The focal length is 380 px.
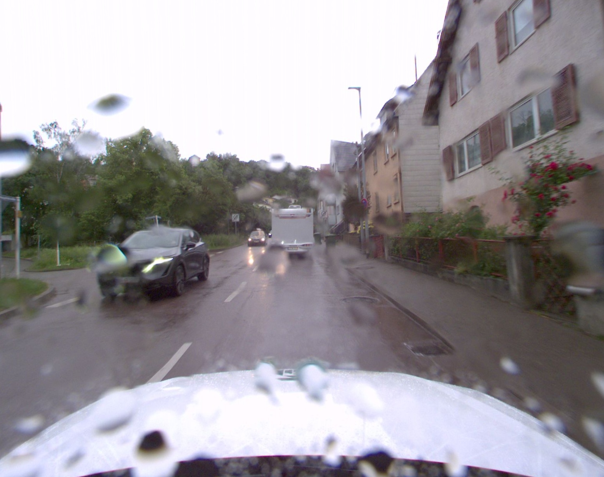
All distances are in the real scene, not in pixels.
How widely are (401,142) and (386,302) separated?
15062 mm

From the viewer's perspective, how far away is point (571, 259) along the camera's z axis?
515 centimetres

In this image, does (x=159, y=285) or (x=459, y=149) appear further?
(x=459, y=149)

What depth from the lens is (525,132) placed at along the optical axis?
11195mm

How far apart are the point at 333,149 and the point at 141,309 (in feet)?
139

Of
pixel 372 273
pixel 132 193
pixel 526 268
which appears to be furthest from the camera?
pixel 132 193

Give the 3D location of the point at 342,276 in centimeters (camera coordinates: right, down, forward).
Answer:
(123, 115, 1177)

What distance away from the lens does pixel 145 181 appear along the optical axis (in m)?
37.7

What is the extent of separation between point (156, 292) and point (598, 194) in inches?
380

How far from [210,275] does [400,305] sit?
22.4ft

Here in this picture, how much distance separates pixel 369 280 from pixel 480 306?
12.4ft

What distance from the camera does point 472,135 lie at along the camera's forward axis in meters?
13.1

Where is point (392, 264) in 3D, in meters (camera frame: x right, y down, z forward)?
(3.26, 0.91, 13.97)

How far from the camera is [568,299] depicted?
5669 mm

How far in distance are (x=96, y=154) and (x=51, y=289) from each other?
3944cm

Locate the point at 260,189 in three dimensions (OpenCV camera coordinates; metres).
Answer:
(-4.81, -5.54, 42.78)

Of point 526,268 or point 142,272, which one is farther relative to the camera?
point 142,272

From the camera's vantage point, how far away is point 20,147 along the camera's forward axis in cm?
4780

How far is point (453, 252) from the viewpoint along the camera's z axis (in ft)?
30.6

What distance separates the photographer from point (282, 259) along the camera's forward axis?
19.4 meters

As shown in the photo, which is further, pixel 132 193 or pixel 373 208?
pixel 132 193

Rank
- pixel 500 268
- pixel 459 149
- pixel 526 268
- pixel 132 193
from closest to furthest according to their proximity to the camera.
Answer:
pixel 526 268 < pixel 500 268 < pixel 459 149 < pixel 132 193

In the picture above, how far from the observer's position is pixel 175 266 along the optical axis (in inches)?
349
